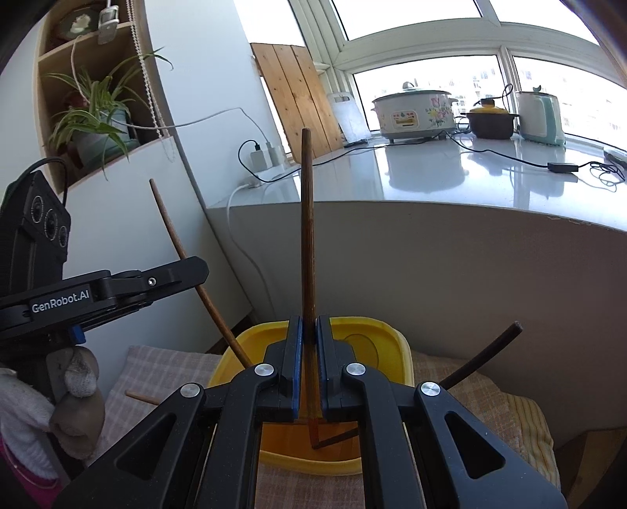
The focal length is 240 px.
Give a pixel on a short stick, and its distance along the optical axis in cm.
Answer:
(141,397), 29.6 cm

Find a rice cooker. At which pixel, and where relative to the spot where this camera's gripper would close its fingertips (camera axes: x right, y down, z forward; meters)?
(414, 114), offset (0.282, -0.427, 0.386)

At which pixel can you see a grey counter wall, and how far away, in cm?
(431, 275), 24.4 cm

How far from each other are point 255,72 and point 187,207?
43.4 centimetres

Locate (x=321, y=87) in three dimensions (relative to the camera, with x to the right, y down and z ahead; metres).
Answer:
(0.046, -0.620, 0.705)

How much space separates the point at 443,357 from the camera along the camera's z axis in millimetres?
276

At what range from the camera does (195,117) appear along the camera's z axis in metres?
0.44

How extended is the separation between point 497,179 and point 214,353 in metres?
0.71

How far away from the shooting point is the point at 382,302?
315 mm

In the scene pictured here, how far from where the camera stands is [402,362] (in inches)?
5.33

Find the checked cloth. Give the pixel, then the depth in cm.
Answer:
[157, 372], 34.5 cm

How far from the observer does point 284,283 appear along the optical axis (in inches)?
17.90

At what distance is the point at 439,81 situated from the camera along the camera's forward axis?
0.61 m

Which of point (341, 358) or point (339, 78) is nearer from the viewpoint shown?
point (341, 358)

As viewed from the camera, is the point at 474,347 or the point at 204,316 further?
the point at 204,316

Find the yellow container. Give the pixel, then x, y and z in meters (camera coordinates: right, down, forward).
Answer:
[392,333], at (0.058, 0.051, 0.156)

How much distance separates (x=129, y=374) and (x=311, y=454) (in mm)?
404

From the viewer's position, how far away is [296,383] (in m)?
0.07

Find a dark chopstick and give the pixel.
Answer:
[486, 352]

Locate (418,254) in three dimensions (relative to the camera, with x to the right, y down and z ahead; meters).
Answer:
(0.119, -0.006, 0.243)

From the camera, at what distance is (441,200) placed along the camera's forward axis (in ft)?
0.67

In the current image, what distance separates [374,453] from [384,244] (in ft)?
0.80
